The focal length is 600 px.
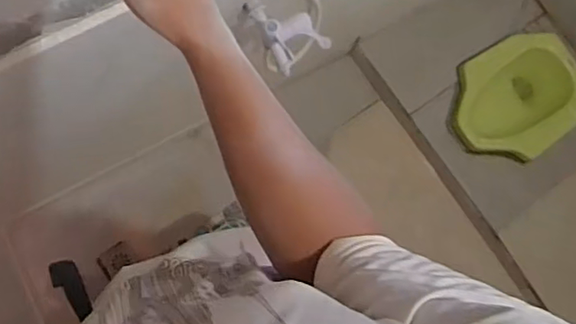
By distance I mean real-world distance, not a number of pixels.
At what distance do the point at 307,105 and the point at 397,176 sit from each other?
39.0cm

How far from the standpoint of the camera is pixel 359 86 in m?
2.008

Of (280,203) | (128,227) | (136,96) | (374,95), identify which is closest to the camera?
(280,203)

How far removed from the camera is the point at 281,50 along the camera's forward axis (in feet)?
3.607

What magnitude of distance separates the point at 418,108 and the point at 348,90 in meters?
0.235

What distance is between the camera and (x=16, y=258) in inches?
63.13

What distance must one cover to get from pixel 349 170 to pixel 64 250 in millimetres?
1005

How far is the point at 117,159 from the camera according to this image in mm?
1702

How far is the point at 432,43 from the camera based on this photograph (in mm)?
1917

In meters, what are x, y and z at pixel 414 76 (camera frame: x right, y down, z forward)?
(0.400, -0.270, 1.938)

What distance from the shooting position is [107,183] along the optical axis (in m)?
1.720

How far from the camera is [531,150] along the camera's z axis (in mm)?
2230

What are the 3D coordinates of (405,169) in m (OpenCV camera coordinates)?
(0.392, 0.023, 2.059)

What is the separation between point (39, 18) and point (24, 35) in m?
0.037

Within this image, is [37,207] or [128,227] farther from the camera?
[128,227]

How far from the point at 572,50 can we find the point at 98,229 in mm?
1604

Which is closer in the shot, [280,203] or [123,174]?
[280,203]

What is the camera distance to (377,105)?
2005 mm

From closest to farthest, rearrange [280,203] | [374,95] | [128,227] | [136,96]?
[280,203], [136,96], [128,227], [374,95]

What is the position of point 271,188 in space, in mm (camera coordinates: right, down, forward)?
(-14, 21, 492)

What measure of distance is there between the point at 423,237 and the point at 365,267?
69.50 inches

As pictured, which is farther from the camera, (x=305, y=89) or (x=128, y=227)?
(x=305, y=89)

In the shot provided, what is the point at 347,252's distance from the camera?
18.36 inches
